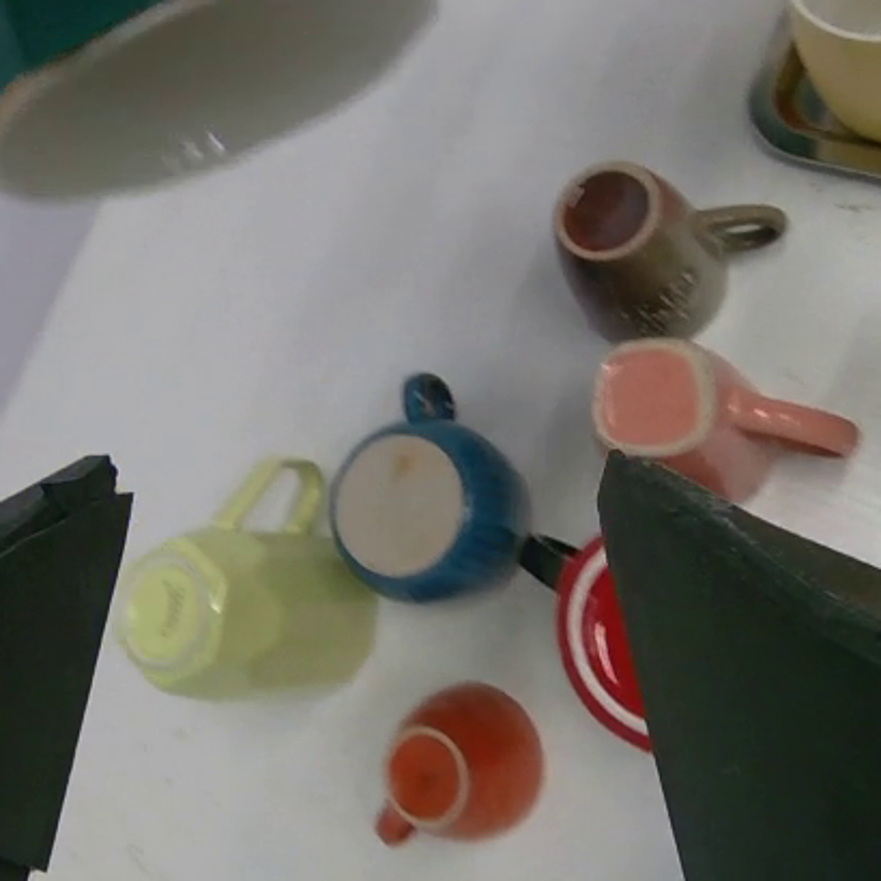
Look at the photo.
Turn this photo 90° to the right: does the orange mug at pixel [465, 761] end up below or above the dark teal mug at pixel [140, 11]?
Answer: Below
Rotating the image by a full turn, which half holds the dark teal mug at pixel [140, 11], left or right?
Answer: Left
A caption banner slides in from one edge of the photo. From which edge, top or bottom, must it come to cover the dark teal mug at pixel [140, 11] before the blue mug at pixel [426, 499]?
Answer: Top
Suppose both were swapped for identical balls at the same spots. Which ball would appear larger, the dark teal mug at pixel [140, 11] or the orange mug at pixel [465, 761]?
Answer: The dark teal mug
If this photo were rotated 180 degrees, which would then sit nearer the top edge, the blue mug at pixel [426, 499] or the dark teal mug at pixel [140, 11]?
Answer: The blue mug
